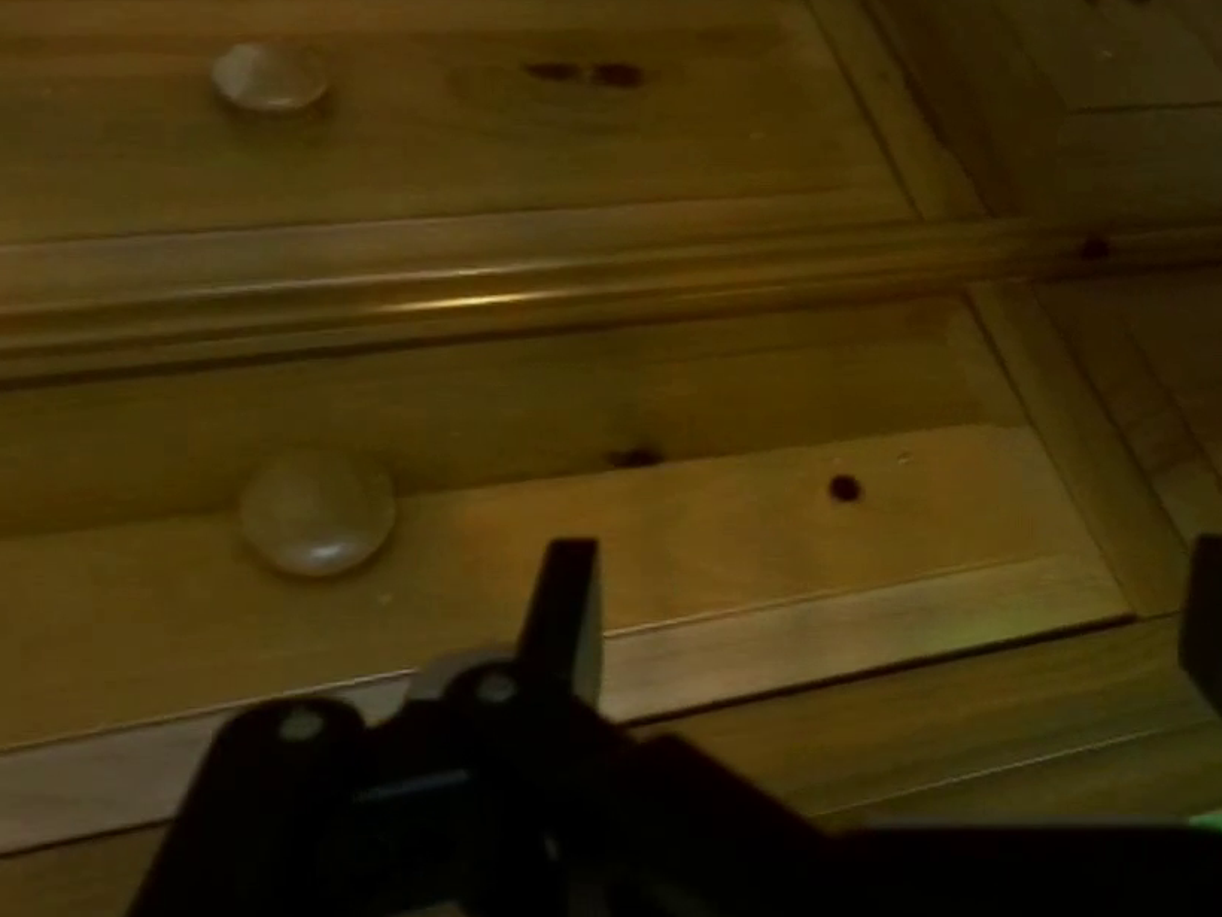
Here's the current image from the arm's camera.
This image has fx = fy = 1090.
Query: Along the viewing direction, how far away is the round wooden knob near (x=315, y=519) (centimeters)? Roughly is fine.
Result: 32 cm.
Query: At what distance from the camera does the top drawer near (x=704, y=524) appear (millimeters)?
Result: 365 mm.
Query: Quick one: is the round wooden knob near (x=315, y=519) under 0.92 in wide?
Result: Nope.
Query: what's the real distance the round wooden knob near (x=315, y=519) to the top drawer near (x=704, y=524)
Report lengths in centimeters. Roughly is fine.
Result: 12 cm.
